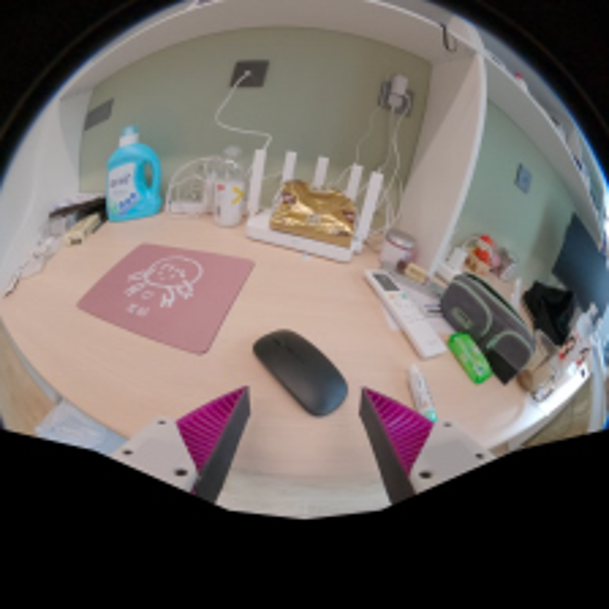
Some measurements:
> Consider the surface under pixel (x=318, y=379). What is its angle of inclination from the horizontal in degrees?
11
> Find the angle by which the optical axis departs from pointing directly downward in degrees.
51
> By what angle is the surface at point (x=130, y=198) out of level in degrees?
88
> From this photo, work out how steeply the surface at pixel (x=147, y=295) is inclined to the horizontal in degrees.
0
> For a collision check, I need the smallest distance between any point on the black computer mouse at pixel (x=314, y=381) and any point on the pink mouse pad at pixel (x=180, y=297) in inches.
2.1
